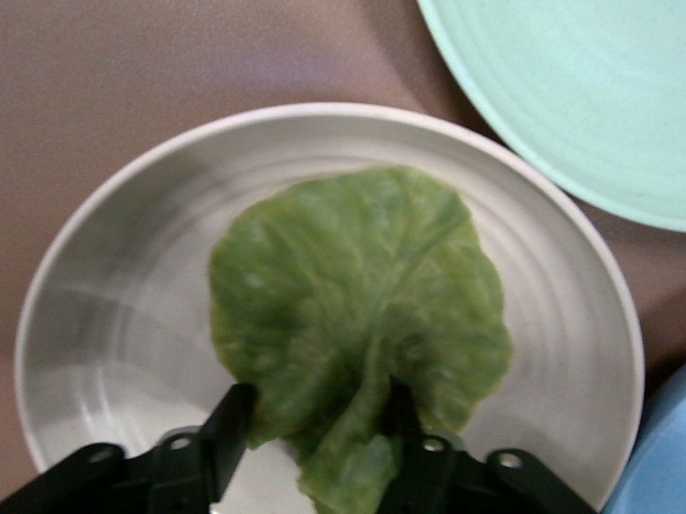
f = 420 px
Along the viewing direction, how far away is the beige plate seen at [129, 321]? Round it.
0.14 m
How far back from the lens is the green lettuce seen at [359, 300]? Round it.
0.13 m
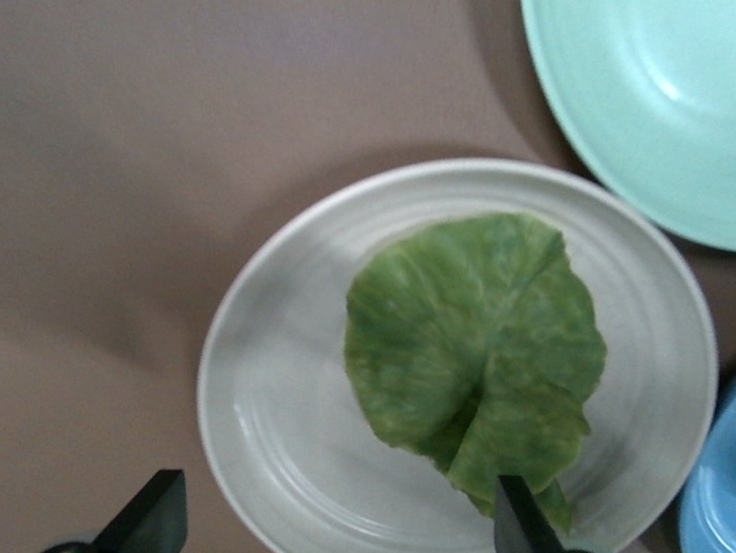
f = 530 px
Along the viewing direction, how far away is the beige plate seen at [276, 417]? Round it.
0.22 m
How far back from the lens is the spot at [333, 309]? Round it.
0.21 m
